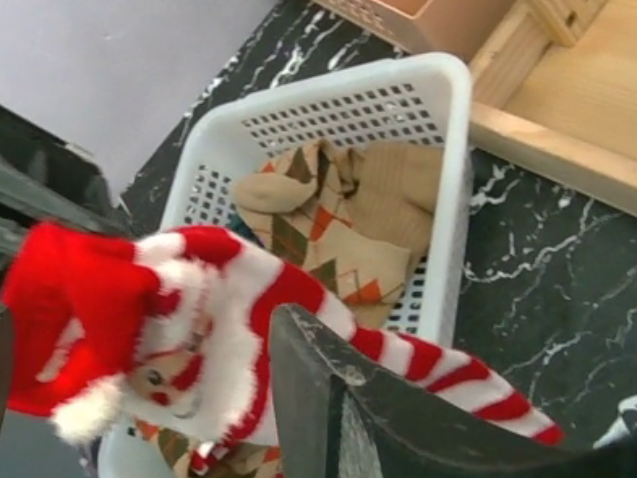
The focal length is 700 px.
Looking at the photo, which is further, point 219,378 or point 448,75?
point 448,75

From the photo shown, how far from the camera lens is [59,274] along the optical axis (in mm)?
163

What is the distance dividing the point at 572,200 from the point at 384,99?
0.149 m

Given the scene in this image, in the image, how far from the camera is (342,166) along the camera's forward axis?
1.976 ft

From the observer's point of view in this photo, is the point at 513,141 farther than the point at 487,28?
No

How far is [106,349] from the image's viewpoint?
0.162 m

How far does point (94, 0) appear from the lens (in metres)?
0.733

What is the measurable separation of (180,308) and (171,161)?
2.207 ft

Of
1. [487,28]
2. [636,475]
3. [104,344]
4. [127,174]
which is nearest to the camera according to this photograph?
[636,475]

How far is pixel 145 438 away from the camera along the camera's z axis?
0.536 m

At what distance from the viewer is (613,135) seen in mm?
533

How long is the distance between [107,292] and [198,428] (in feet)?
0.166

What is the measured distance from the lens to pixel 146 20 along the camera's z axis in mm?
779

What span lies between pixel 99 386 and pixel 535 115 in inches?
18.77

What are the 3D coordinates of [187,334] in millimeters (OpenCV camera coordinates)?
(-33, 24, 175)

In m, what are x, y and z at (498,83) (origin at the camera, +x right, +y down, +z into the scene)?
(0.132, -0.119, 0.571)

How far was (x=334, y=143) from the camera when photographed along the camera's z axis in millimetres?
608

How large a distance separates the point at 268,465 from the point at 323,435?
42.9 centimetres

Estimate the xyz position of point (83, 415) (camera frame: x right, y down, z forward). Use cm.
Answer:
(-5.7, 4.3, 16.2)

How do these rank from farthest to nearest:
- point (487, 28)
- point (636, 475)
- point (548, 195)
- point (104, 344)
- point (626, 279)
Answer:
point (487, 28)
point (548, 195)
point (626, 279)
point (104, 344)
point (636, 475)

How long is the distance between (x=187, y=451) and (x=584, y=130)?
36.4 cm

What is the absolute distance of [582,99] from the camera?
0.556m

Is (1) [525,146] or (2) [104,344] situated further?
(1) [525,146]
